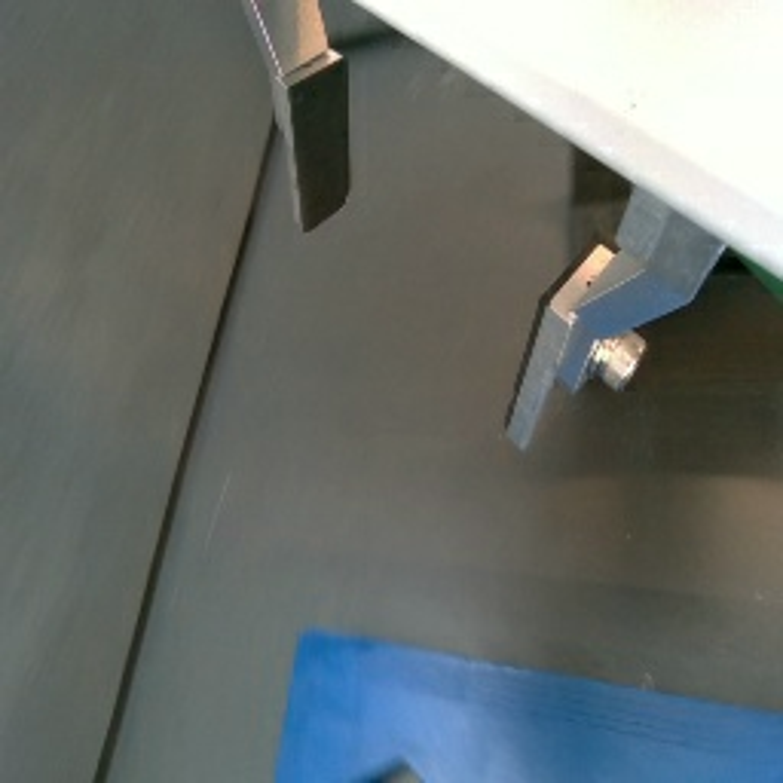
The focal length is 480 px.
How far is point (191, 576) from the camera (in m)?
0.25
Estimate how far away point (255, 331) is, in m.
0.29
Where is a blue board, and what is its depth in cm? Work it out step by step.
Location: (359, 711)
Edge pixels: (289, 708), (732, 708)
Size in the image = 732 - 289 = 443 px
Actual size: about 13.2 cm
Distance = focal length * actual size / size in the image = 480 * 13.2 / 443 = 14.3 cm
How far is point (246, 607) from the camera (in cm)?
23.3
